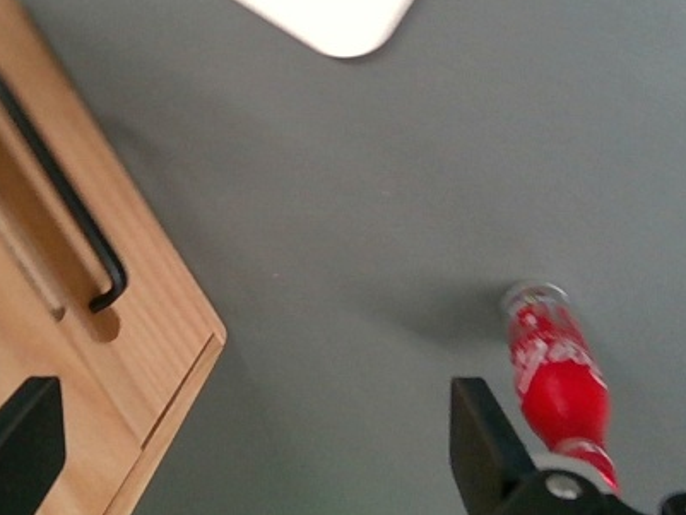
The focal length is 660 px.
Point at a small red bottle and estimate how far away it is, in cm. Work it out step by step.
Location: (561, 387)
Opposite edges: (521, 401), (603, 378)
Size in the image = sqrt((603 - 521)**2 + (401 - 378)**2) = 85 px
Physical size ~ 5.1 cm
Distance = focal length * physical size / size in the image = 660 * 5.1 / 85 = 39.6 cm
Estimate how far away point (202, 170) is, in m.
0.53
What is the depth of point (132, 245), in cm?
49.7
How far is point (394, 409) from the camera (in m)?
0.55
